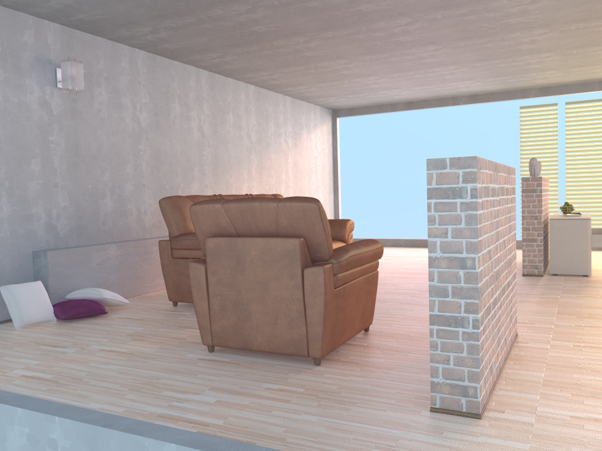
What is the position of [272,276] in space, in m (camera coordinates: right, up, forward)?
(-0.15, -0.28, 2.94)

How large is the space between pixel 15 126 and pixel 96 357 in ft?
7.25

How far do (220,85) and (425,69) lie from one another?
257cm

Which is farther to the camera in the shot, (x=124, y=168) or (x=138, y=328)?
(x=124, y=168)

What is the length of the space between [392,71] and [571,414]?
17.7ft

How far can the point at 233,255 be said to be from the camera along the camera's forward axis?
3042 mm

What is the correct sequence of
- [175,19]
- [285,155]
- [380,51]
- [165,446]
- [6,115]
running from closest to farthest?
[165,446] → [6,115] → [175,19] → [380,51] → [285,155]

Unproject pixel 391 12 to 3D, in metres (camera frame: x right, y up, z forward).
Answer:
(0.77, 1.82, 4.63)

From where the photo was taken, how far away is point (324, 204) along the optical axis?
952cm

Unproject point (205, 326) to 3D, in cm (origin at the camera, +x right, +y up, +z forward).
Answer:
(-57, -59, 320)

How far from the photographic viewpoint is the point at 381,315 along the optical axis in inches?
162

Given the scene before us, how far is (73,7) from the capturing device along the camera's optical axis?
4.31 meters

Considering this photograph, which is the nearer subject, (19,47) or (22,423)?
(22,423)

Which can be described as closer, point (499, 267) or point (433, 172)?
point (433, 172)

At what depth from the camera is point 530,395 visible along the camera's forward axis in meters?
2.43

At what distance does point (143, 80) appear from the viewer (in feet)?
18.4

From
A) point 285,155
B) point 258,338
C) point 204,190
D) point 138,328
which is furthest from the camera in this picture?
point 285,155

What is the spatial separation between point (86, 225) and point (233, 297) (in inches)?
97.8

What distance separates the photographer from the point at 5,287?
408 cm

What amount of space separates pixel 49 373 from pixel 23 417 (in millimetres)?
916

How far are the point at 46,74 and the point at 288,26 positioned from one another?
2.14 m

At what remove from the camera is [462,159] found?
7.08 feet

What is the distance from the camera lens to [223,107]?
6.86 m
